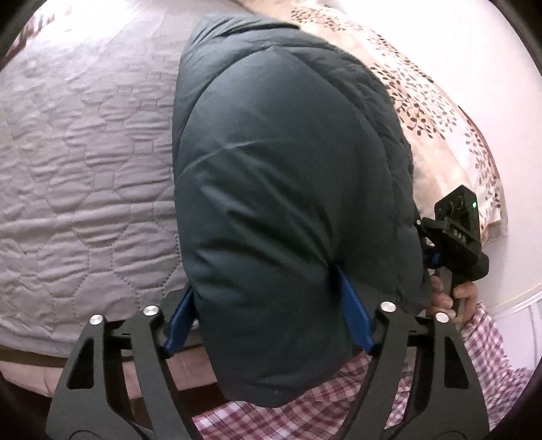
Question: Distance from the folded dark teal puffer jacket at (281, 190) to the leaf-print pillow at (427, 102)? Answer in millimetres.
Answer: 755

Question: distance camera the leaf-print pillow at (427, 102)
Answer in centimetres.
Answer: 46.3

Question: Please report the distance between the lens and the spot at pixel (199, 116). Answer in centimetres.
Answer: 8.9

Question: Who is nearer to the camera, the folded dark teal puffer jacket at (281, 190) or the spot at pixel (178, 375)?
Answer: folded dark teal puffer jacket at (281, 190)

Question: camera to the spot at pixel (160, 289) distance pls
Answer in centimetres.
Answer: 12.3

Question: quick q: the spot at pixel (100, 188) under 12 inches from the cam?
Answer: yes

